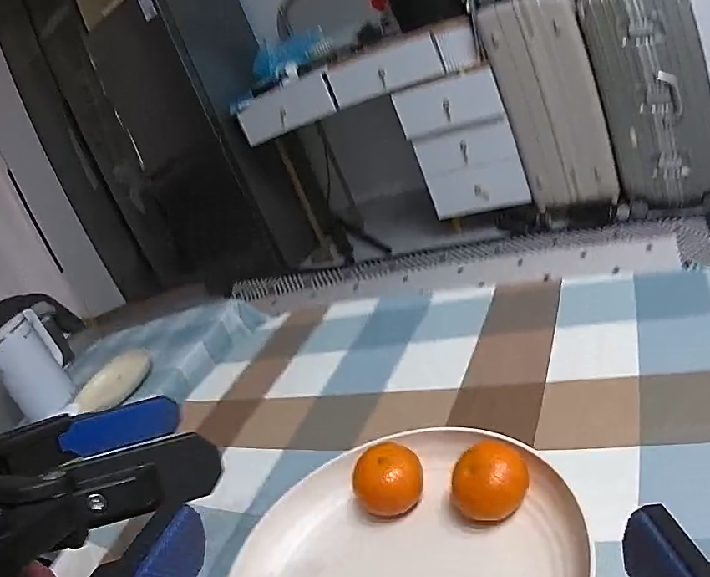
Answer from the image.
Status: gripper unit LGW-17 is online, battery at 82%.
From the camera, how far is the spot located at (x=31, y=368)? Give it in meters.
1.0
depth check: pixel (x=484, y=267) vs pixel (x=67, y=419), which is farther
pixel (x=484, y=267)
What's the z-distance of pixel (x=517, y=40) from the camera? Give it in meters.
1.4
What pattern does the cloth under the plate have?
The cloth has a checked pattern of blue, brown and white.
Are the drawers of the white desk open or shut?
The drawers of the white desk are shut.
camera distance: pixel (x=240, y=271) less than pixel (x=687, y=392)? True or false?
false
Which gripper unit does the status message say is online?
The status message says gripper unit LGW-17 is online.
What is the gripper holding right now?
The gripper isn't holding anything; its jaws are open and empty.
